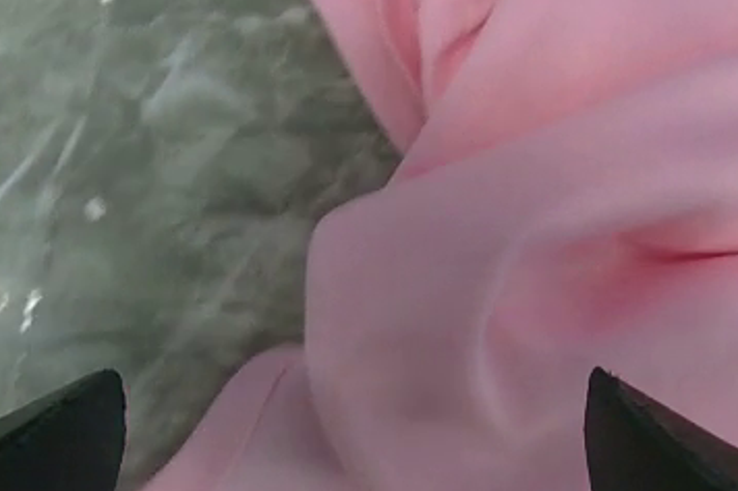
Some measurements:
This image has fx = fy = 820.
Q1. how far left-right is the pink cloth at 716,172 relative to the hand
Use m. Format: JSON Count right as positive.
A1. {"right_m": 0.073}

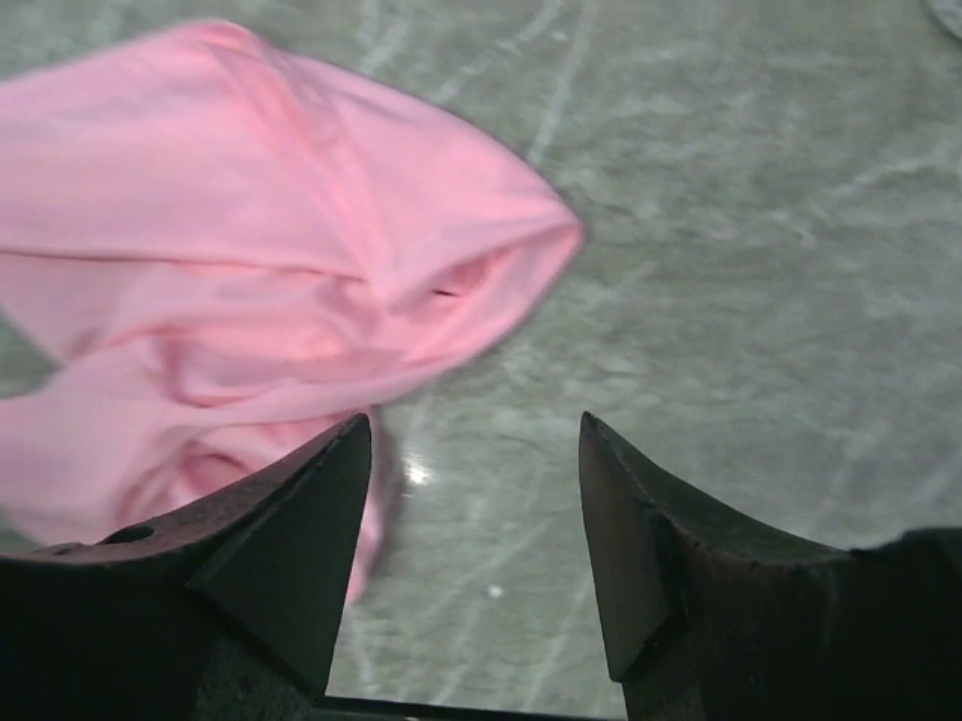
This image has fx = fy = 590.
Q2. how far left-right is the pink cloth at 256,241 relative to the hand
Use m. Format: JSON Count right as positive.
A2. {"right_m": -0.133}

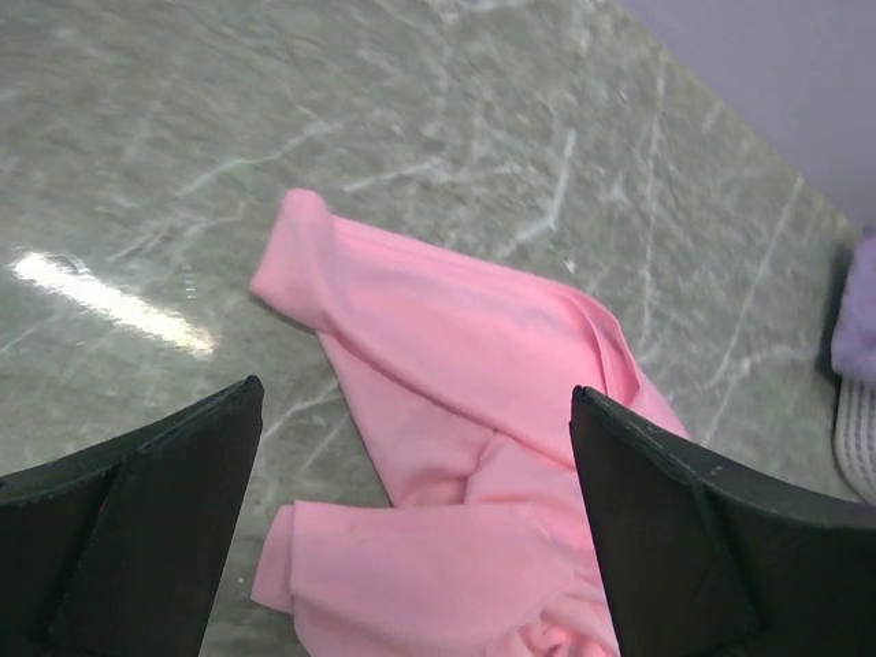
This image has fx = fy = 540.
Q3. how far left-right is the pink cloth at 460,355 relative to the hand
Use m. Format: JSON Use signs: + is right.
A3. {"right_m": 0.021}

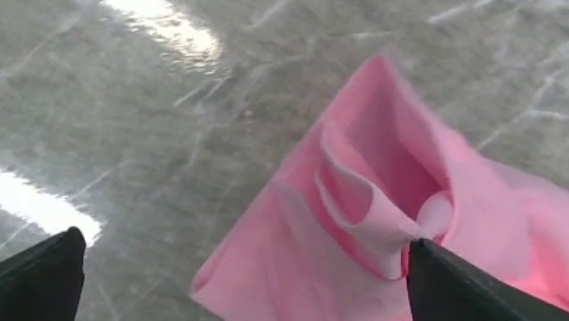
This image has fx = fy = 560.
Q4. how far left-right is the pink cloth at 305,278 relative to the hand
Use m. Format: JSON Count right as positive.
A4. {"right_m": 0.027}

